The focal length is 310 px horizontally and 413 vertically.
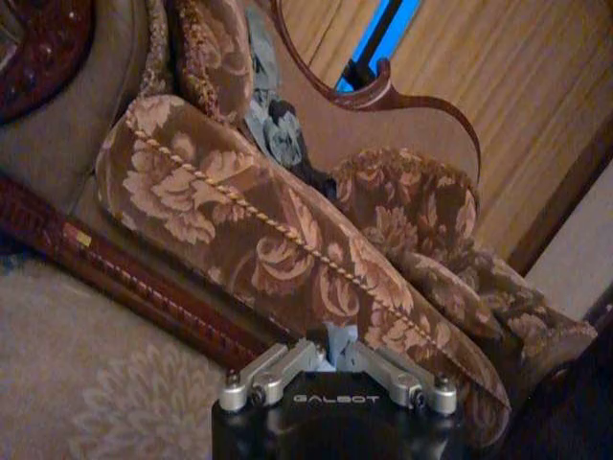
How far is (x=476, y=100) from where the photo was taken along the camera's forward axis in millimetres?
2345

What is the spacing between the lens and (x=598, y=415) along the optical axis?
0.526m

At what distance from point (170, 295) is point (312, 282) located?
0.356m

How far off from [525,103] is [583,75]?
0.451m

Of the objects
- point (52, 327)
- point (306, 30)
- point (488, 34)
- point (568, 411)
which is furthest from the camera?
point (488, 34)

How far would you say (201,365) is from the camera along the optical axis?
88.9 centimetres

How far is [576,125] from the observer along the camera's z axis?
98.71 inches

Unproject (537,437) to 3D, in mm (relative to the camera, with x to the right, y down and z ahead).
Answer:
(422, 285, 572)

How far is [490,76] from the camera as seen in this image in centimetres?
229.7

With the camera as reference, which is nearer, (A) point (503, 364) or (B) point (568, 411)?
(B) point (568, 411)

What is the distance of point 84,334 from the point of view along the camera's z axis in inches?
28.47

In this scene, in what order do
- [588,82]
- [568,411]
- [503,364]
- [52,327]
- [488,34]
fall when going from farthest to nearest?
[588,82], [488,34], [503,364], [52,327], [568,411]

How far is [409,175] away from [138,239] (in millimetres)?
1145

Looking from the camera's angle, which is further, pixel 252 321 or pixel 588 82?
pixel 588 82

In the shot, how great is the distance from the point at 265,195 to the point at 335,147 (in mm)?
908

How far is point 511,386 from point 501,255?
2137mm

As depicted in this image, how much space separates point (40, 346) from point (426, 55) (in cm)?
233.1

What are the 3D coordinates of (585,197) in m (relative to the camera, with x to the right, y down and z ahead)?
(2.028, -0.191, 2.278)

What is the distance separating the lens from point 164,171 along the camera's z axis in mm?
617

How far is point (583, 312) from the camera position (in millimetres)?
2041

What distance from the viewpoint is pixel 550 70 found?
7.684ft

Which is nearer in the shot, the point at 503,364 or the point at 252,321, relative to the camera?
the point at 252,321

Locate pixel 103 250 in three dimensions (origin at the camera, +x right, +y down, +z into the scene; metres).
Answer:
(-0.476, 0.031, 0.713)
